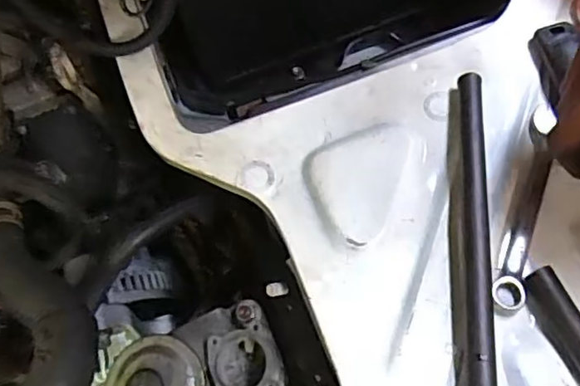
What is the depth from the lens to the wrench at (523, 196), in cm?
36.9
